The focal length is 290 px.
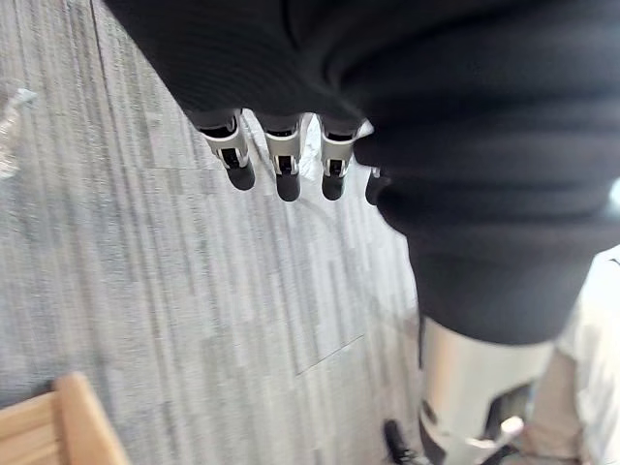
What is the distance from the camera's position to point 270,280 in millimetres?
720

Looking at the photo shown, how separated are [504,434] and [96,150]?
2.100ft

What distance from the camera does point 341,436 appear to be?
33.08 inches

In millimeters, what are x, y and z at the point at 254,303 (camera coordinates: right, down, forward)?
(-150, 141, 685)

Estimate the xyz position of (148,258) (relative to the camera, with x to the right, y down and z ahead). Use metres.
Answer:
(-0.313, 0.026, 0.541)

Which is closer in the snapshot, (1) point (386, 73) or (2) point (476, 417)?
(1) point (386, 73)

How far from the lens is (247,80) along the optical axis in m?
0.069

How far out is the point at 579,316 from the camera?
984 millimetres

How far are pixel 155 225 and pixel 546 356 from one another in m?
0.608

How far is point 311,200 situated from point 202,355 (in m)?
0.475

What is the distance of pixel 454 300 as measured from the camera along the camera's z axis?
0.062m

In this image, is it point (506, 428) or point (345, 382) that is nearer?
point (506, 428)

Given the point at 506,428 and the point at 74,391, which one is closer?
the point at 506,428

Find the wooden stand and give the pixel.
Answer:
(68, 426)

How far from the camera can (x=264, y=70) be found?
0.212 feet

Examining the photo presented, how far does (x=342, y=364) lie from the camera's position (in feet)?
2.834

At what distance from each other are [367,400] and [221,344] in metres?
0.548

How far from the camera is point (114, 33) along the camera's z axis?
21.01 inches
